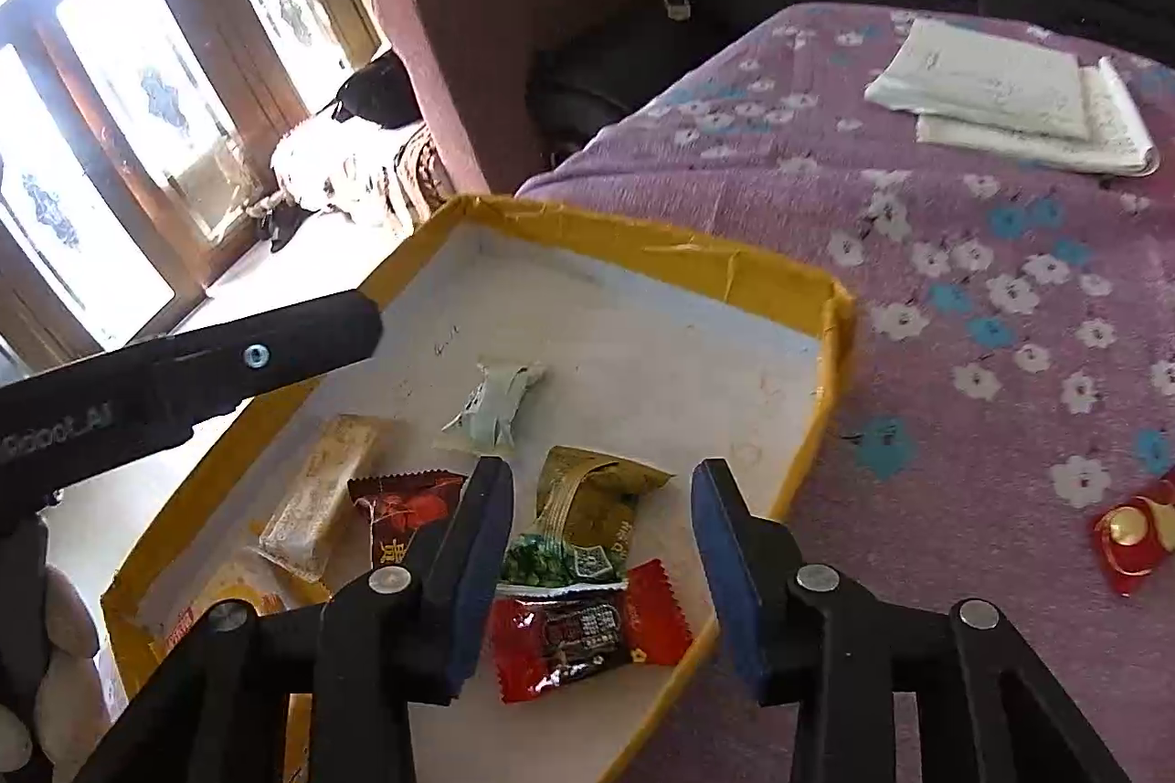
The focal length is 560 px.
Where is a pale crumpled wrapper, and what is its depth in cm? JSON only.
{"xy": [497, 399], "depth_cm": 23.7}
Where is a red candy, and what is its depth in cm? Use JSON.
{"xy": [584, 641], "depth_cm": 16.1}
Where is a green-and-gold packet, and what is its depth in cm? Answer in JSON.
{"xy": [584, 513], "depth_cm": 18.7}
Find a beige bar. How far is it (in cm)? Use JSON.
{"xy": [323, 495], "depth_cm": 21.9}
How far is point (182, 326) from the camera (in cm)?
237.9
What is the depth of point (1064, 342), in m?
0.190
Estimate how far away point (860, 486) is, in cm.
19.0
